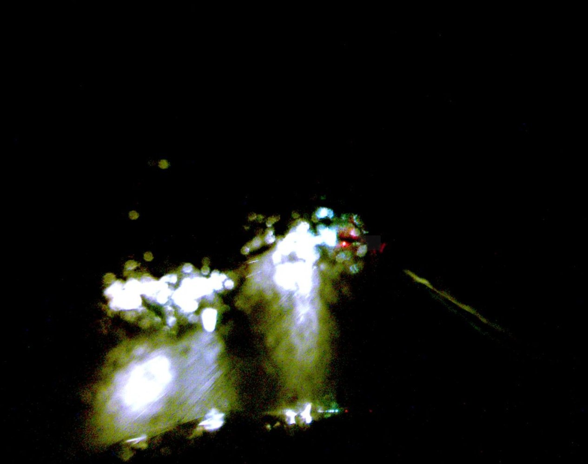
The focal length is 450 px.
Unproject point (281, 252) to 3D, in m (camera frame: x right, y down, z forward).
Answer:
(-0.78, 1.37, 30.24)

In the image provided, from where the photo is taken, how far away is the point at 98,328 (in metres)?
8.33

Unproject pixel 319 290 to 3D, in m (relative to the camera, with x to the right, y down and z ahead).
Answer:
(0.69, 1.58, 12.22)

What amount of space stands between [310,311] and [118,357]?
12.8 feet

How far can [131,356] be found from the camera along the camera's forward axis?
6183 millimetres

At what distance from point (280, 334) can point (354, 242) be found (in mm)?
20154

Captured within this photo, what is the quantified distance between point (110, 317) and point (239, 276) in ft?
8.55

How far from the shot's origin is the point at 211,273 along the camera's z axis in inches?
372

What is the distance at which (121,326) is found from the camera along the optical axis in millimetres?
8676

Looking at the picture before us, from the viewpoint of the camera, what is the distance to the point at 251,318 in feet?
27.7

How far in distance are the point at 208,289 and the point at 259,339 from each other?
9.77 ft

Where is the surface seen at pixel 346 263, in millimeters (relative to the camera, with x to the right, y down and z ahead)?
(3138, 1877, 26913)

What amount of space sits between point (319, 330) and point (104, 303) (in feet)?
20.1

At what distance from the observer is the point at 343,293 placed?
11.6 metres

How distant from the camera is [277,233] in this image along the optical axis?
41.4 metres

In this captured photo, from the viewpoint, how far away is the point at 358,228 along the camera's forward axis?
26.8 meters

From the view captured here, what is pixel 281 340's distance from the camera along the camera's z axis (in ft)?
22.4

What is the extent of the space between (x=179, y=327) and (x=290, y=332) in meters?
2.95
